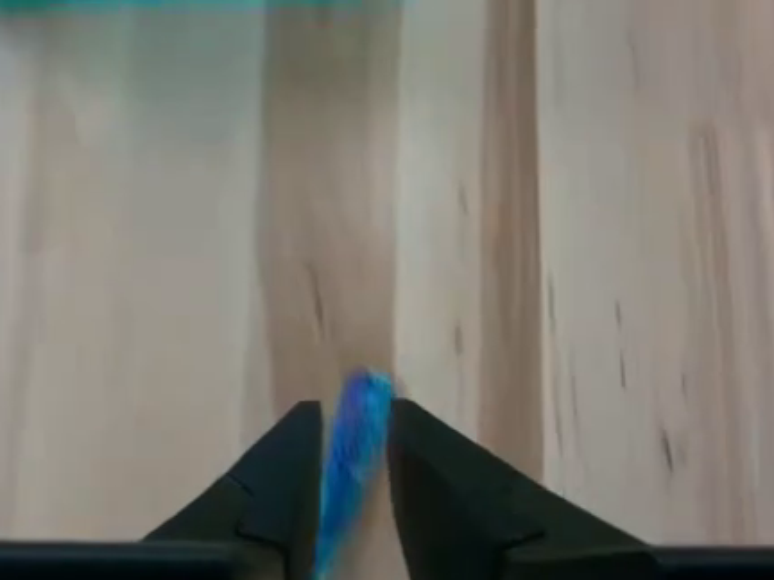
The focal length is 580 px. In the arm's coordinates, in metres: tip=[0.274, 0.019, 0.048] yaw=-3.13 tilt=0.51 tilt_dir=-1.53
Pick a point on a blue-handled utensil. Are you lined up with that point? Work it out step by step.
Blue-handled utensil: at (348, 455)
Going straight down, the gripper lands at: (348, 426)
Error right in the image ≈ 0.000 m
Error up in the image ≈ -0.008 m
Image right, in the arm's axes = (cos(yaw), sin(yaw)) = (cos(-3.13), sin(-3.13)) = (-1.000, -0.012)
Image up, in the arm's axes = (-sin(yaw), cos(yaw)) = (0.012, -1.000)
Move = error right × image right + error up × image up = 0.000 × (-1.000, -0.012) + (-0.008) × (0.012, -1.000) = (0.000, 0.008) m
Goal = tip + move = (0.274, 0.019) + (0.000, 0.008) = (0.274, 0.027) m
Distance to move = √(0.000² + 0.008²) = 0.008 m
Lined up (within 0.02 m)? 0.008 < 0.02, so yes
